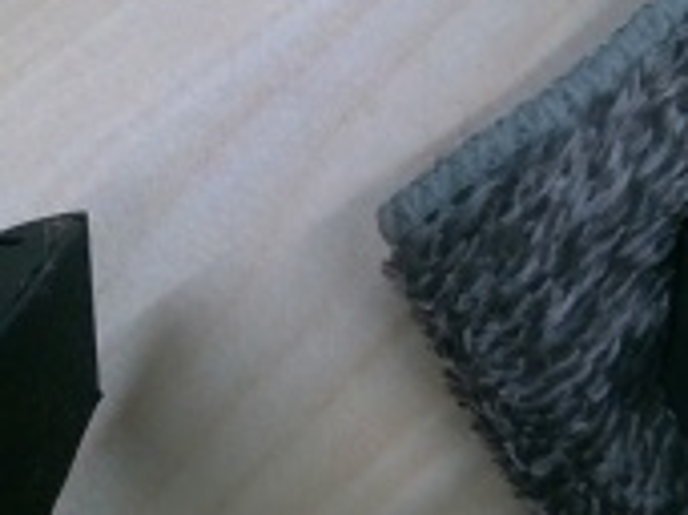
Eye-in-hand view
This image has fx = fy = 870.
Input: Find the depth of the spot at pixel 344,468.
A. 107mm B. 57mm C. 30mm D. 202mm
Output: A. 107mm
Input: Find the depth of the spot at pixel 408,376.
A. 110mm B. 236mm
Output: A. 110mm
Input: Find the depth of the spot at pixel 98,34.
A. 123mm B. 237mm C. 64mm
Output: A. 123mm
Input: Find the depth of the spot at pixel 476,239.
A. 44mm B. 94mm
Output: B. 94mm
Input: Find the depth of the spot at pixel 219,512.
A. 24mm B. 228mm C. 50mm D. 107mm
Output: D. 107mm
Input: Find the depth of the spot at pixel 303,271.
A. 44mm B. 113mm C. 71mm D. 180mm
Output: B. 113mm
